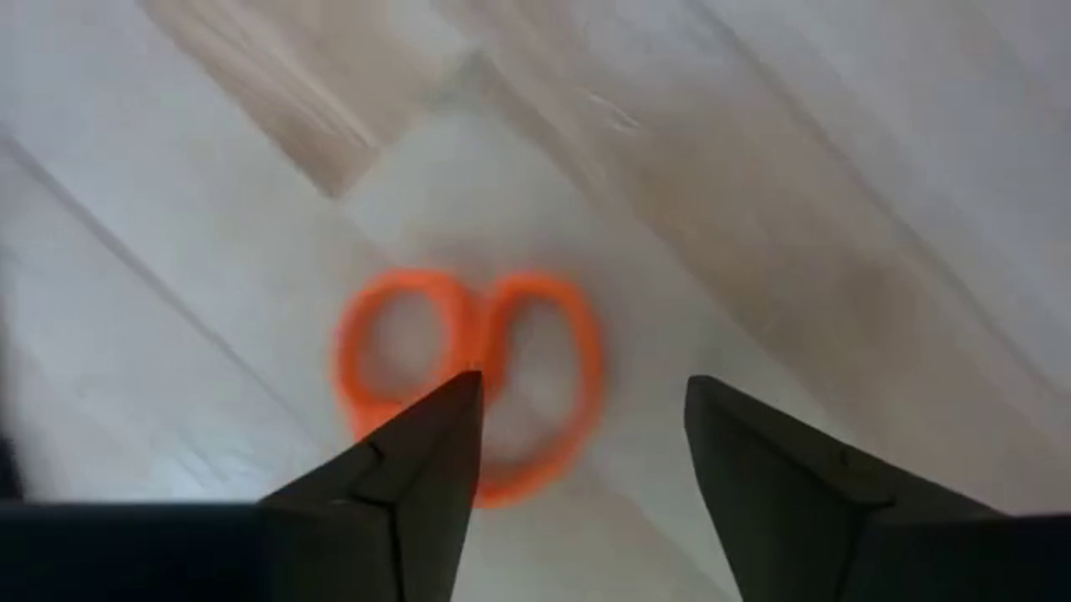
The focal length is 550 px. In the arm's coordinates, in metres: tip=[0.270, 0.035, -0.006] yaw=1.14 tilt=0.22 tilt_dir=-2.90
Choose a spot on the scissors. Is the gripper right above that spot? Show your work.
Scissors: at (474, 316)
Spot straight below the gripper: (589, 381)
Offset right in the image ~ -0.025 m
Offset up in the image ~ 0.014 m
Image right, in the arm's axes = (cos(yaw), sin(yaw)) = (cos(1.14), sin(1.14)) = (0.418, 0.909)
Image up, in the arm's axes = (-sin(yaw), cos(yaw)) = (-0.909, 0.418)
Move = offset right * image right + offset up * image up = -0.025 * (0.418, 0.909) + 0.014 * (-0.909, 0.418) = (-0.023, -0.017) m
New position = tip + move = (0.270, 0.035) + (-0.023, -0.017) = (0.247, 0.018) m
Distance to move = sqrt((-0.023)**2 + (-0.017)**2) = 0.029 m
Lined up (within 0.02 m)? 0.029 >= 0.02, so no
